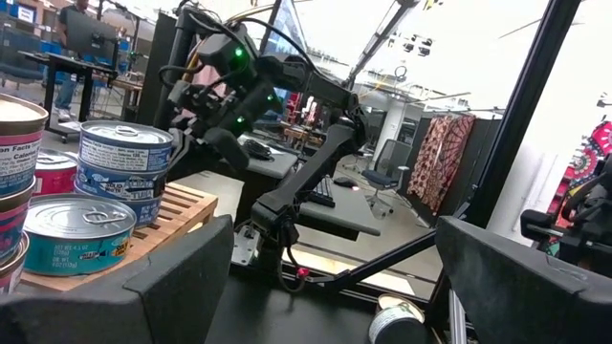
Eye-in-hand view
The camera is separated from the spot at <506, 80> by 166.7 in.
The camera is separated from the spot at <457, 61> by 188.6 in.
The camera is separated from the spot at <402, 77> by 202.2 in.
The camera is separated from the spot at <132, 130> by 13.1 in.
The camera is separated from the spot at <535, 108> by 20.3 in.
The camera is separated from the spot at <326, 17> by 172.7 in.
